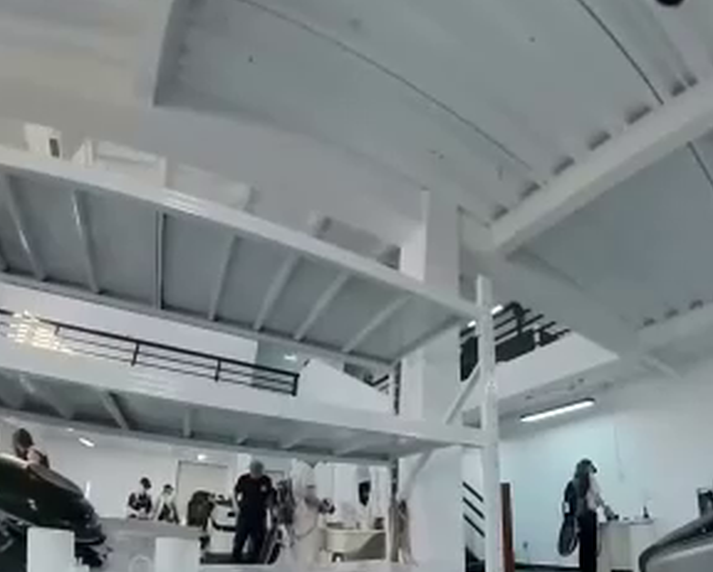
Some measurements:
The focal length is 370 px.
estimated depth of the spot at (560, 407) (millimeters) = 4398
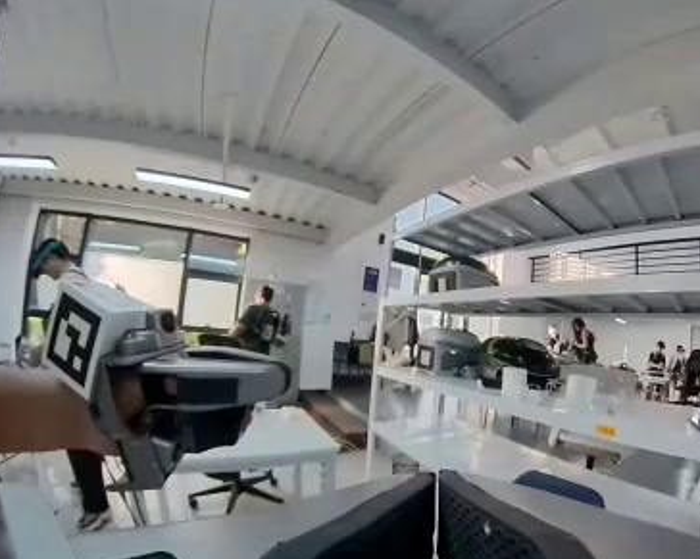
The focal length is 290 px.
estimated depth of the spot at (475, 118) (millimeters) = 2007
